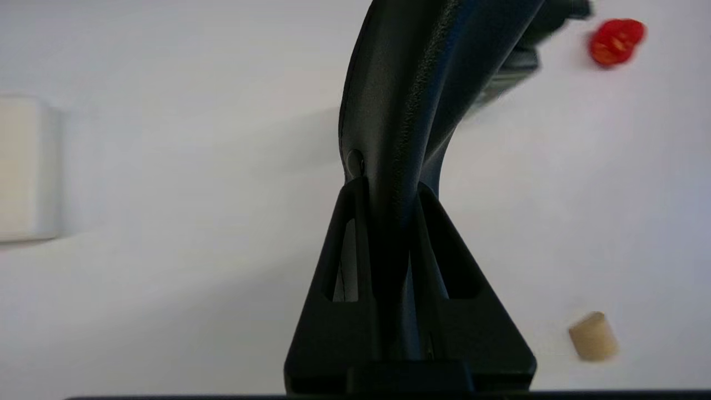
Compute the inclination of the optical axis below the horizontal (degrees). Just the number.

73

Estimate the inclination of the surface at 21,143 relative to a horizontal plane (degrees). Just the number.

5

